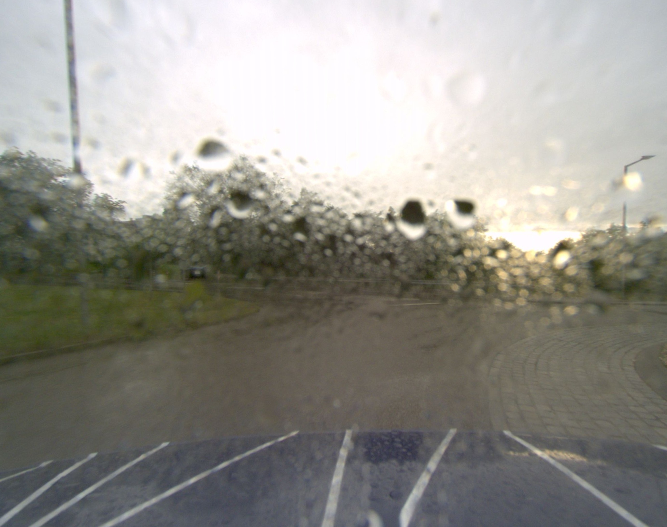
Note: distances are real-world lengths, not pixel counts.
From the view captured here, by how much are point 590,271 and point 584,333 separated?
24.1 meters

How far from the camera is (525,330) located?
8.60 meters

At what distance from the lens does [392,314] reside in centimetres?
1237

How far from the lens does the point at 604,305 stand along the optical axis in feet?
52.8

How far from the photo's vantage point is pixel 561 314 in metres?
12.4

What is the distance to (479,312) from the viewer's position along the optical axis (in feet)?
42.5

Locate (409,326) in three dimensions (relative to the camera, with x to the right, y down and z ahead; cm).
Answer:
(244, 202, 963)

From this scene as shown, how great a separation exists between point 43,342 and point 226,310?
338 inches

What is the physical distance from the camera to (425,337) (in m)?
8.01

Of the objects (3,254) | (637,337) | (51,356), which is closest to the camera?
(51,356)

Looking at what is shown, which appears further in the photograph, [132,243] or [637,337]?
[132,243]

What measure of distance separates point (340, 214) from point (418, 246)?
9.56 meters

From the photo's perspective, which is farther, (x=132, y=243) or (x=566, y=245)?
(x=132, y=243)

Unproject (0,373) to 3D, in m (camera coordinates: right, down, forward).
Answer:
(-5.51, 1.83, 5.35)

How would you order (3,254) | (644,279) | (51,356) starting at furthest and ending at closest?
(3,254) > (644,279) > (51,356)

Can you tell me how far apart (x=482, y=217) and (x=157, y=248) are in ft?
138

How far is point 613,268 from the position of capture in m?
22.7

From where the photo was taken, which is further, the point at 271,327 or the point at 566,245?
the point at 566,245

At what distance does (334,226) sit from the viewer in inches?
1234

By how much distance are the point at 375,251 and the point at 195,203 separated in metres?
19.9

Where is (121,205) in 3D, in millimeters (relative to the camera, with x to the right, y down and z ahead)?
(-29506, -7982, 44993)

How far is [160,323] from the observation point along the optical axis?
27.2 ft

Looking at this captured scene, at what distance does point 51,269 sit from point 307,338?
4431 cm
